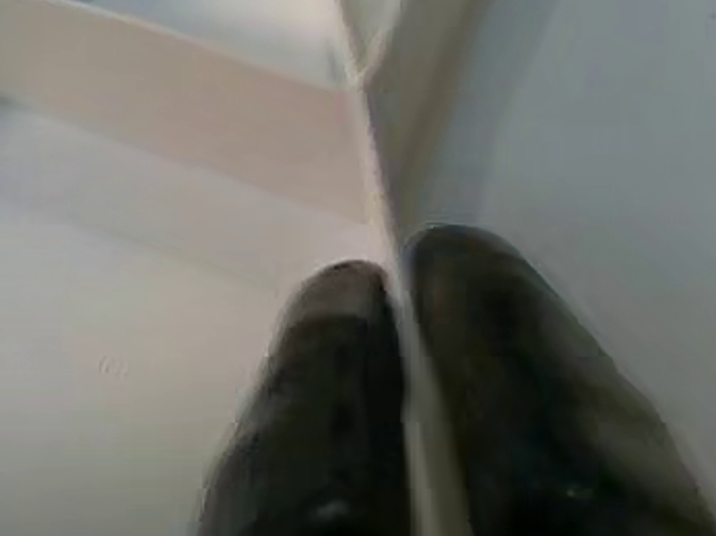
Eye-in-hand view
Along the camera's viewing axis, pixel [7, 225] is 12.8 cm out.
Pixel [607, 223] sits 11.7 cm from the camera.
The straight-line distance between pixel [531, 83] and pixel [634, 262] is 3.4 cm.
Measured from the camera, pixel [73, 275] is 12.3 cm away.
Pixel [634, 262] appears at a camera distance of 11.4 cm.
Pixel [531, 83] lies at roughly 13.0 cm from the camera.
